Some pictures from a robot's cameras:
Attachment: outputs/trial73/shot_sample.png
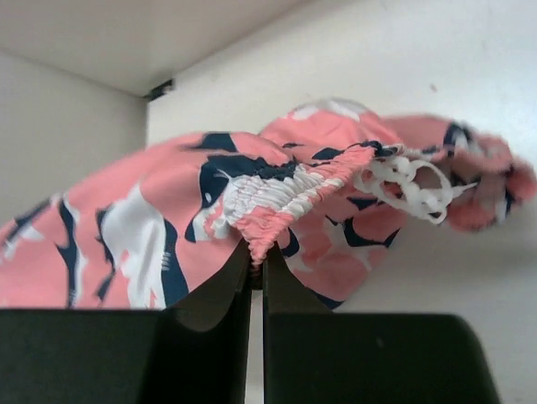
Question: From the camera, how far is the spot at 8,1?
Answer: approximately 654 millimeters

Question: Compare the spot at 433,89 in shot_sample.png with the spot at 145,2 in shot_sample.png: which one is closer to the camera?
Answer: the spot at 433,89 in shot_sample.png

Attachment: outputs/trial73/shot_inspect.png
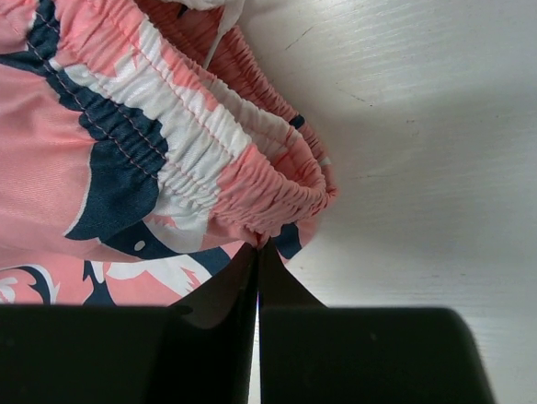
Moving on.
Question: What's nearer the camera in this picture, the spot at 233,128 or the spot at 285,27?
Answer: the spot at 233,128

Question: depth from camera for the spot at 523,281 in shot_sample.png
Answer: approximately 403 millimeters

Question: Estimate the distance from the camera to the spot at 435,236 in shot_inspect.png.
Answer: approximately 154 millimeters

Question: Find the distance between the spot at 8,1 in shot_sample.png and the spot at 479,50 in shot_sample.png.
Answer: approximately 788 millimeters

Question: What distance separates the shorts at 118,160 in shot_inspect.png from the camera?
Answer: approximately 92 millimeters

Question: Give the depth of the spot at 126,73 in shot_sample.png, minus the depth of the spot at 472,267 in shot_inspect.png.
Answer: 735 millimeters

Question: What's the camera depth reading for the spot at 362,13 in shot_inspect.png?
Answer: approximately 115 millimeters

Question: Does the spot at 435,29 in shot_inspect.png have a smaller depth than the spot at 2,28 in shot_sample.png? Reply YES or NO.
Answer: YES

